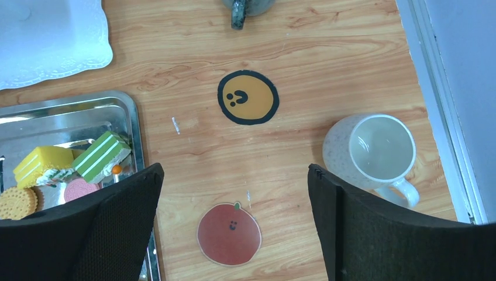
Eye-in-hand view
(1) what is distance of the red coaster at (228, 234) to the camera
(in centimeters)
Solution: ~34.3 cm
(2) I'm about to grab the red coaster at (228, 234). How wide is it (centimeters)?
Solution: ~8.6 cm
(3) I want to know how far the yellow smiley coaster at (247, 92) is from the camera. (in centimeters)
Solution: ~37.1 cm
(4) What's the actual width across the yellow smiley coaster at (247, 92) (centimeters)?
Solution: ~9.0 cm
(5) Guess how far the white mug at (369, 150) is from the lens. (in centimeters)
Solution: ~35.2 cm
